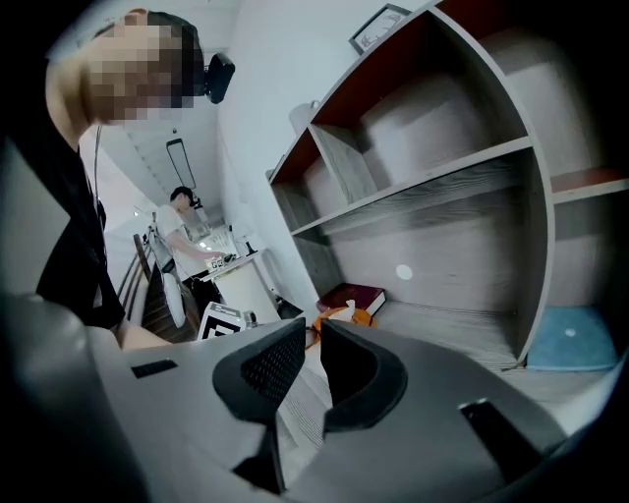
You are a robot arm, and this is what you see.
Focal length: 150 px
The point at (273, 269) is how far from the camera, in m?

Estimated at 1.605 m.

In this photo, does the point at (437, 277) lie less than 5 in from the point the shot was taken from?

no

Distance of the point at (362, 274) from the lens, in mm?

534 mm, roughly.

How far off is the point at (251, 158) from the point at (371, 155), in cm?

Around 94.0 cm.

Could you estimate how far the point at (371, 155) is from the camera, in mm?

It's 326 mm away.

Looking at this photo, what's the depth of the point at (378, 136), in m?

Maybe 0.286 m.

